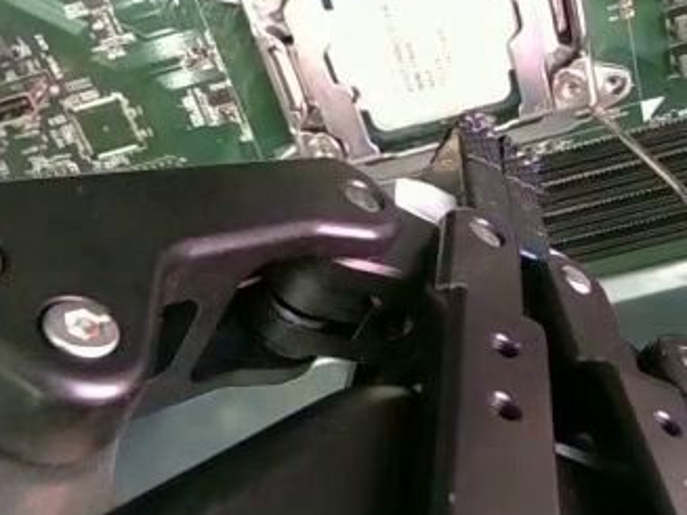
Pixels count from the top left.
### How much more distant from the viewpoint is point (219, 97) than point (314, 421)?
15.0 centimeters

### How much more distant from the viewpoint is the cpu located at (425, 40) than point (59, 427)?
14.0 centimeters

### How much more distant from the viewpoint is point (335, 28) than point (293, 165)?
10.1 centimeters

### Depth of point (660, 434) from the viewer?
8.8 centimeters

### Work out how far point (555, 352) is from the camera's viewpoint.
10.7 centimeters

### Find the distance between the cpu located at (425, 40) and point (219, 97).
5.9 centimeters

